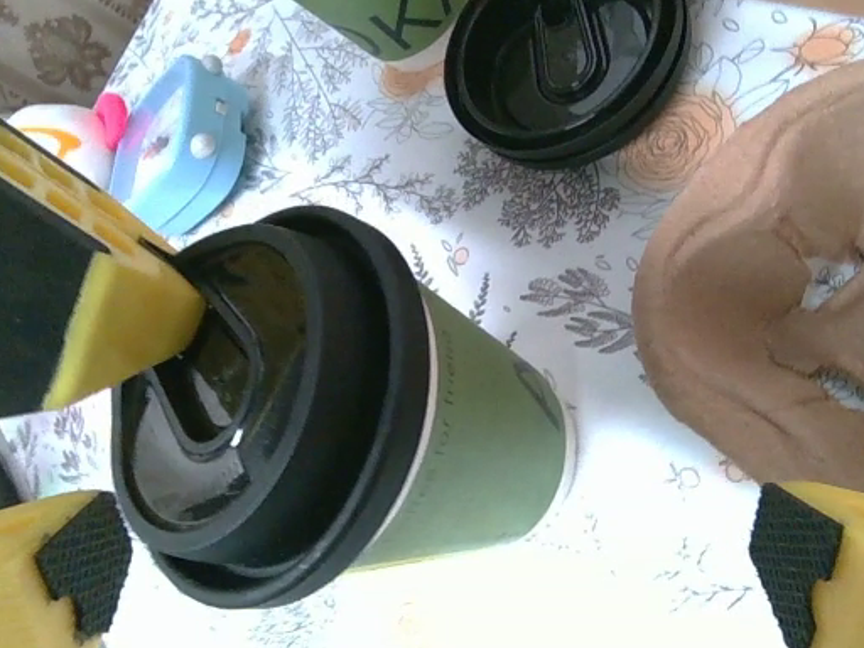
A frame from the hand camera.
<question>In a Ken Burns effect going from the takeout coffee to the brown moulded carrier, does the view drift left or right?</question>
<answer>right</answer>
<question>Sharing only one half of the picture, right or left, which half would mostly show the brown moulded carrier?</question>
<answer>right</answer>
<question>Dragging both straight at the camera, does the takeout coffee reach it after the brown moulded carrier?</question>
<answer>no</answer>
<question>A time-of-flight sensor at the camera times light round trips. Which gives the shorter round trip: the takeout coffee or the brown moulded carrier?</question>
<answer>the takeout coffee</answer>
